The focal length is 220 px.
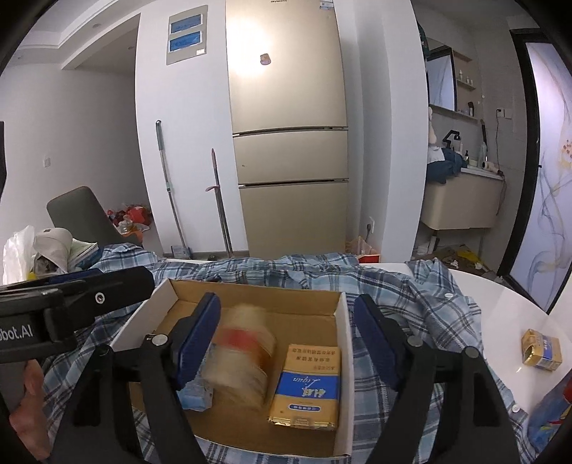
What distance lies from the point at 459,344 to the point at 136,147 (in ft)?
12.226

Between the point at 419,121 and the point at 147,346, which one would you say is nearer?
the point at 147,346

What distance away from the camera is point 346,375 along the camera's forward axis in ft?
0.508

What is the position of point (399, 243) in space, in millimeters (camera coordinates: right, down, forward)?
(706, 35, 1228)

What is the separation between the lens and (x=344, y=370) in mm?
165

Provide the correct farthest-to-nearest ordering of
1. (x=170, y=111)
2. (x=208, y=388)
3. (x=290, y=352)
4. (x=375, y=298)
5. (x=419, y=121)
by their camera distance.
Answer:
(x=170, y=111)
(x=419, y=121)
(x=375, y=298)
(x=290, y=352)
(x=208, y=388)

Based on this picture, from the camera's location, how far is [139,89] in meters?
1.135

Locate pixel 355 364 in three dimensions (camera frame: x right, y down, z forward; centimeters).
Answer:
(7.4, 13.2, 19.4)

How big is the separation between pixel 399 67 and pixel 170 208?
6.057 feet

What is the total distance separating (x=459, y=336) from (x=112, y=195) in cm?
333.3

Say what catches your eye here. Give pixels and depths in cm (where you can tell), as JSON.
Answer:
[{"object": "fridge", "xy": [290, 143], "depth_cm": 91.6}, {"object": "red band", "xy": [240, 346]}, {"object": "white table", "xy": [501, 307]}, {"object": "blue plaid shirt", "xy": [429, 296], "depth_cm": 21.8}, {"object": "open cardboard box", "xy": [250, 287], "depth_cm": 26.2}, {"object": "blue bag", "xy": [551, 418]}]

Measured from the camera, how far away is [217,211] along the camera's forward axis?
1602mm

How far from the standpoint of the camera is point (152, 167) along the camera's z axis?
1.440m

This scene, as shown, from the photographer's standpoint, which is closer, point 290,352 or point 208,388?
point 208,388

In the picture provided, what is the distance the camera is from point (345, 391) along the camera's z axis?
144 millimetres

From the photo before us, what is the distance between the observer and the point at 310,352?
194mm

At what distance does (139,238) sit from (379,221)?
1.559 m

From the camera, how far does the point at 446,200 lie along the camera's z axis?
1045 mm
